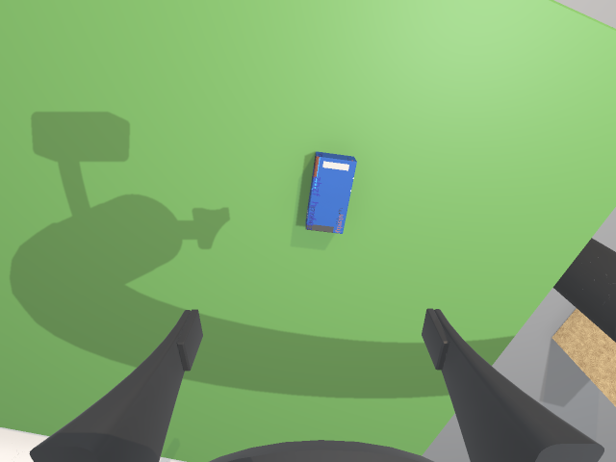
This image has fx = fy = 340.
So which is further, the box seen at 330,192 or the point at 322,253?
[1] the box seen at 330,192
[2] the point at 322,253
[2] the point at 322,253
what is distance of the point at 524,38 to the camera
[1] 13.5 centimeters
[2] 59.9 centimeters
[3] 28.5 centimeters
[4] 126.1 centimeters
[3] 28.5 centimeters
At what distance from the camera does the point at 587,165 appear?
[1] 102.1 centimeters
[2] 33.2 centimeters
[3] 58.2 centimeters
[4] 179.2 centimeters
[2] 33.2 centimeters
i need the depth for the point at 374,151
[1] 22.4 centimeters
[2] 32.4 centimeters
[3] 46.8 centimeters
[2] 32.4 centimeters
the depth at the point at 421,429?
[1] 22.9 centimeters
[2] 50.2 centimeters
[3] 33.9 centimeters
[2] 50.2 centimeters
